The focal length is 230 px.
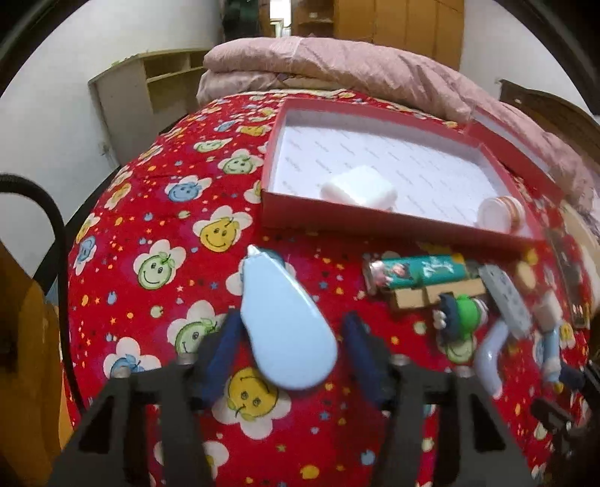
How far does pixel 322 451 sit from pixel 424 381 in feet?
0.216

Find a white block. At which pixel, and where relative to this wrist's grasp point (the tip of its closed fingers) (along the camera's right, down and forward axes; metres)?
[358, 187], offset (0.047, -0.082, 0.019)

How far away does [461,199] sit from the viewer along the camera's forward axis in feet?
0.597

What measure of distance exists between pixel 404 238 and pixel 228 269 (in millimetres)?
122

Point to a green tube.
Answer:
(420, 271)

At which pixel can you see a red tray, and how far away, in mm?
(378, 221), 135 mm

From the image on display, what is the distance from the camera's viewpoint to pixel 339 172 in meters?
0.189

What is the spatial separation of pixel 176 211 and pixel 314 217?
0.107 metres

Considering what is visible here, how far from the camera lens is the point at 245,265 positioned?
0.130 metres

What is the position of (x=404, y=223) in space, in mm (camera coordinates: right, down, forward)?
(72, -21, 132)

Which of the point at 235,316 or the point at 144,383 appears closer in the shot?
the point at 144,383

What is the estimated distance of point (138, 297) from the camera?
12.4 centimetres

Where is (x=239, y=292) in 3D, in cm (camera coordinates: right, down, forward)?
(-3.0, 2.1, 13.1)

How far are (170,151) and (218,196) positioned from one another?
0.115 meters

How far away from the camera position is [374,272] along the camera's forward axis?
0.128 m

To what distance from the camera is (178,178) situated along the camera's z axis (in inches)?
7.30

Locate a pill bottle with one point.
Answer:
(500,213)

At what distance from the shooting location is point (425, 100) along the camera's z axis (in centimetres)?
51.8

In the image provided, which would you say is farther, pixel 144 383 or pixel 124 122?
pixel 124 122

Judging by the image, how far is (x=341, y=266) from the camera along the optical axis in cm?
14.1

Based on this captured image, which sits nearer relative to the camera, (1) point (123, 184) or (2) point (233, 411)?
(2) point (233, 411)
